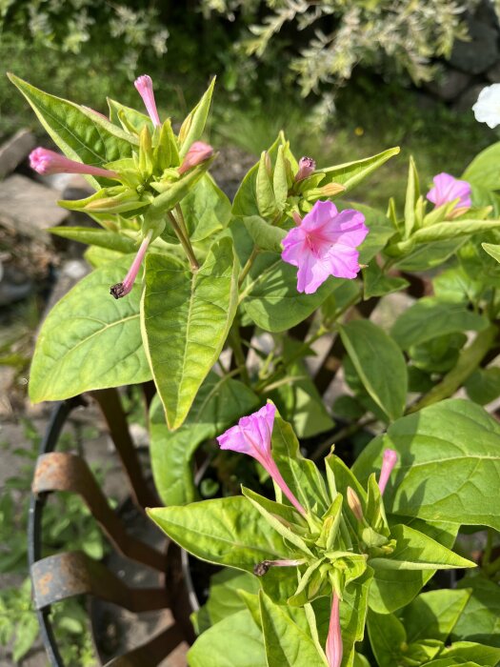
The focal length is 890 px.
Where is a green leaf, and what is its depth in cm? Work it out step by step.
Location: (188, 323)
Opposite edges: (169, 426), (218, 241)
Apparent size = √((218 − 169)² + (426 − 241)²) = 191 px
Real size ≈ 7.2 cm
Distance from the camera = focal length × real size ÷ apparent size = 890 × 7.2 ÷ 191 = 33.5 cm
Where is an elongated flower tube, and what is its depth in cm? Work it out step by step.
Location: (258, 445)
Opposite edges: (241, 417), (304, 515)
Apparent size = √((304 − 241)² + (515 − 417)²) = 117 px
Real size ≈ 4.4 cm
Distance from the camera = focal length × real size ÷ apparent size = 890 × 4.4 ÷ 117 = 33.5 cm
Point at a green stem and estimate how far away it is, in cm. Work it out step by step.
Location: (459, 370)
Opposite edges: (409, 414), (496, 328)
Apparent size = √((496 − 409)² + (414 − 328)²) = 122 px
Real size ≈ 6.5 cm
Distance from the camera = focal length × real size ÷ apparent size = 890 × 6.5 ÷ 122 = 47.4 cm
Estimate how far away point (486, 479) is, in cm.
35.4
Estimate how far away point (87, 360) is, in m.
0.36
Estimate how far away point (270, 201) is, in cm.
35.0
